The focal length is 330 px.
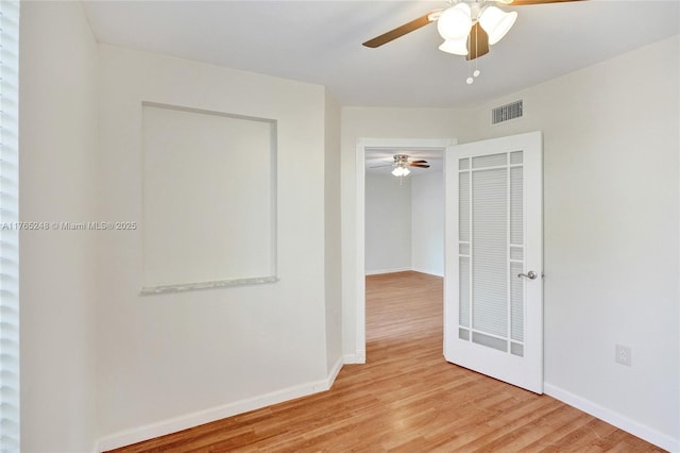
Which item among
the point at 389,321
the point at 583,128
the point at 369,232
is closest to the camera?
the point at 583,128

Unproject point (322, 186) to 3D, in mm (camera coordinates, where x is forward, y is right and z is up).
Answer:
(2795, -150, 341)

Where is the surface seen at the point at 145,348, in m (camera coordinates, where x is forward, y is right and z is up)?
(2.17, -1.30, -0.81)

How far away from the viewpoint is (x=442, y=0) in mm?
1643

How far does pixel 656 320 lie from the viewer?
2152 mm

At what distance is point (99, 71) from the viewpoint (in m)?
2.04

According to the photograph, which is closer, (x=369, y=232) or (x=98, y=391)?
(x=98, y=391)

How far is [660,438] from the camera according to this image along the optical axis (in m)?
2.10

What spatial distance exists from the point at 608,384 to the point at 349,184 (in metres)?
2.62

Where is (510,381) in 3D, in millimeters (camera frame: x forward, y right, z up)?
(2898, 1515, -1374)

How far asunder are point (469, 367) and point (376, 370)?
91cm

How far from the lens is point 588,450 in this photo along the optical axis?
206 centimetres

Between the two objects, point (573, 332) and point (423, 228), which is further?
point (423, 228)

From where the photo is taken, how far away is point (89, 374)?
1.89 m

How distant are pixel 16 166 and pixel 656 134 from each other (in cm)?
332

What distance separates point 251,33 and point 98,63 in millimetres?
979

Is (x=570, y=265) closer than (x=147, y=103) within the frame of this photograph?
No

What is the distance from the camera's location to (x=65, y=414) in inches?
56.5

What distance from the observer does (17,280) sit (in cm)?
102

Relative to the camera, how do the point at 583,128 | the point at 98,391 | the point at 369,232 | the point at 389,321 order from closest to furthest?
1. the point at 98,391
2. the point at 583,128
3. the point at 389,321
4. the point at 369,232

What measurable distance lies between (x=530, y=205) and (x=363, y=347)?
207cm

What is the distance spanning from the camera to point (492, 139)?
301 centimetres

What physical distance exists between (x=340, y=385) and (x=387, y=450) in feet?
2.88
